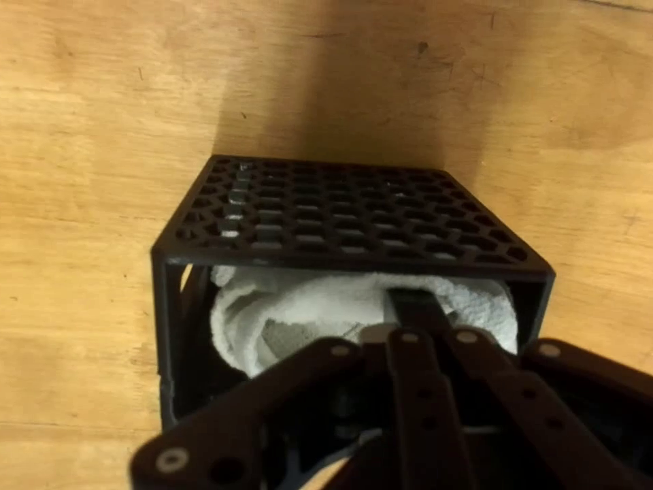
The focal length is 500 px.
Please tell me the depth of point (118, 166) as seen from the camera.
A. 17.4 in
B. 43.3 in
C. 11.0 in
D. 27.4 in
C. 11.0 in
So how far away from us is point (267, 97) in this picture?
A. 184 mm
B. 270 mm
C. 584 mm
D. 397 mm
B. 270 mm
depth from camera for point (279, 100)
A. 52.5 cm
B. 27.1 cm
B. 27.1 cm
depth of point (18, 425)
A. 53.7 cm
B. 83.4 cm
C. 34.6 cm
C. 34.6 cm
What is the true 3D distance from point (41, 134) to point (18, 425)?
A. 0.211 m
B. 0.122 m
A. 0.211 m
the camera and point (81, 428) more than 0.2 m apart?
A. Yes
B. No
A. Yes
